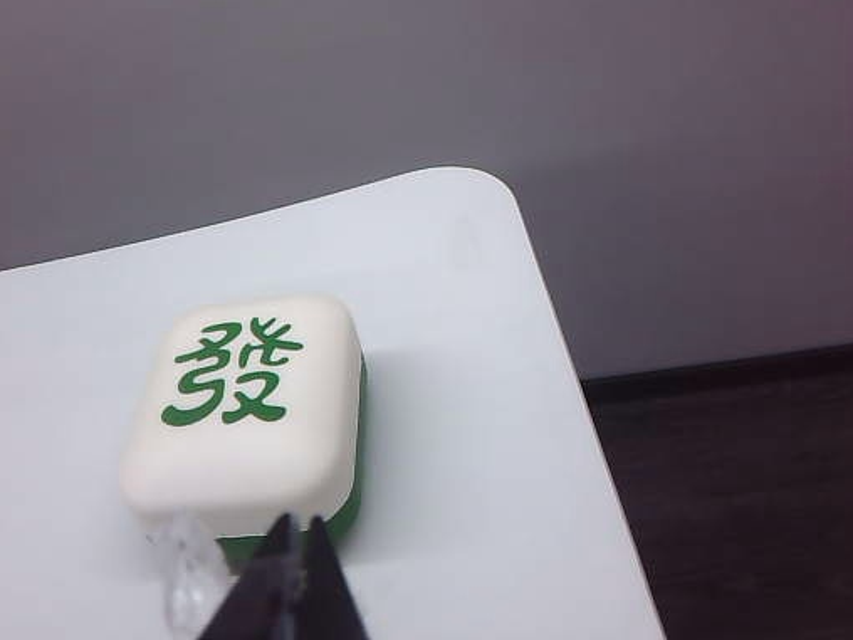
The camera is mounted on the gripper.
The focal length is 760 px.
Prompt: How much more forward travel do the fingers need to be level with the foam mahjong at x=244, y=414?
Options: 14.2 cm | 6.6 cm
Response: 14.2 cm

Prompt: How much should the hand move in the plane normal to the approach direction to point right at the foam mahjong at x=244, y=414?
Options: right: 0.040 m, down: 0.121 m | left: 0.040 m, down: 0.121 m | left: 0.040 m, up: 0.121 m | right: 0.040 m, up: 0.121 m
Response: left: 0.040 m, down: 0.121 m

